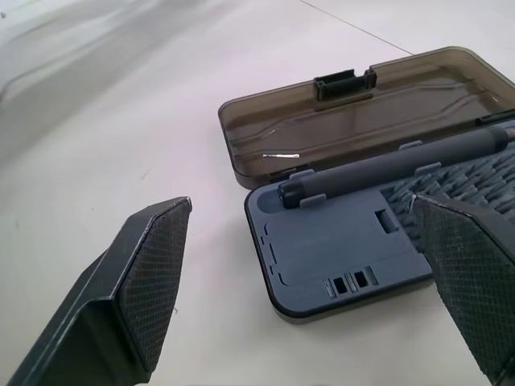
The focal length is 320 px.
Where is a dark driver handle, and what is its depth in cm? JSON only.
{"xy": [386, 166], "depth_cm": 18.8}
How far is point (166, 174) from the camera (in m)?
0.23
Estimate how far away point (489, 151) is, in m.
0.19
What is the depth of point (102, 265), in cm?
6.3
